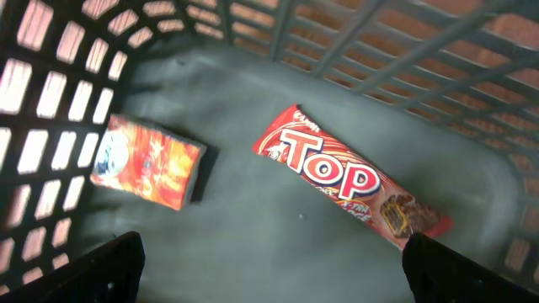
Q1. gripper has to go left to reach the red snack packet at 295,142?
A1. no

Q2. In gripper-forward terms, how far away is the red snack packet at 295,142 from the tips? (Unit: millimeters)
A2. 130 mm or so.

